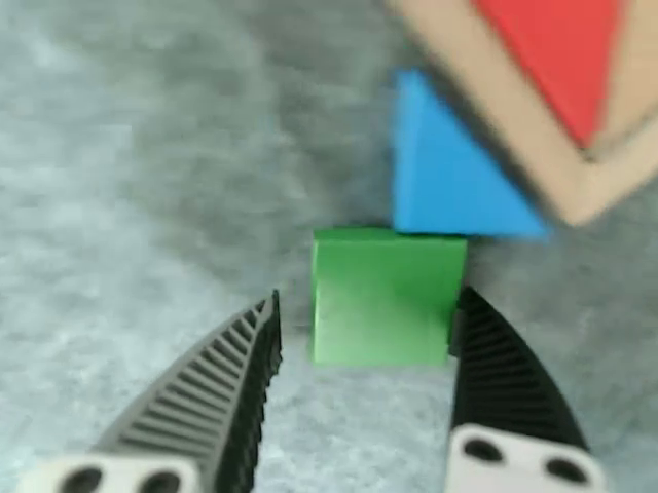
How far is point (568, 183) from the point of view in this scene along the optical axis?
98mm

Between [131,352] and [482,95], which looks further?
[131,352]

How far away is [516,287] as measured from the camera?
0.398ft

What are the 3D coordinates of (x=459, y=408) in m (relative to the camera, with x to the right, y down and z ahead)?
(0.025, 0.030, 0.084)

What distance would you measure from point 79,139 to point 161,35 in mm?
29

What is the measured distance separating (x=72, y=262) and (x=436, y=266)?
0.089 metres

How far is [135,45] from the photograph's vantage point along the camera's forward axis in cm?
9.4

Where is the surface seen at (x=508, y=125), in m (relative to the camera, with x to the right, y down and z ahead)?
(0.036, -0.023, 0.090)

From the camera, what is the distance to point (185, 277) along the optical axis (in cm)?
11.9

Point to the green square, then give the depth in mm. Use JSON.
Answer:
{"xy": [386, 296], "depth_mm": 112}

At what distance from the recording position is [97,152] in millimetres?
104

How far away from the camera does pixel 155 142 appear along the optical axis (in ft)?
0.337

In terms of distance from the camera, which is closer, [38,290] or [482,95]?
[482,95]

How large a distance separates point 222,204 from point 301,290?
0.030 meters

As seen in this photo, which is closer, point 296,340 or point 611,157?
point 611,157

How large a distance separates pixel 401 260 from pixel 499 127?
3.5 centimetres

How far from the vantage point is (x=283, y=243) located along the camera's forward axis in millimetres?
115

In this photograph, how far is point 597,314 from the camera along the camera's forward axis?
126 mm
